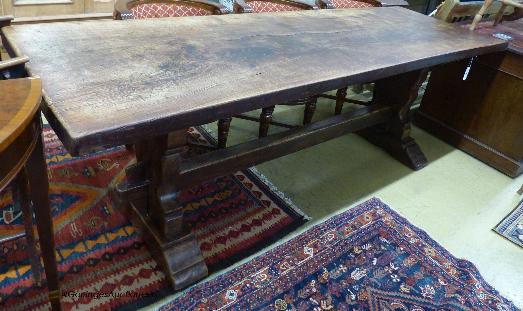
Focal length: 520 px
length of the table trestle base - 160 cm
d(the carved table leg at column 161, row 209, the table trestle base at column 186, row 174) - 20 cm
depth reading for the table trestle base - 246 cm
length estimate for the carved table leg at column 161, row 209 - 69 cm
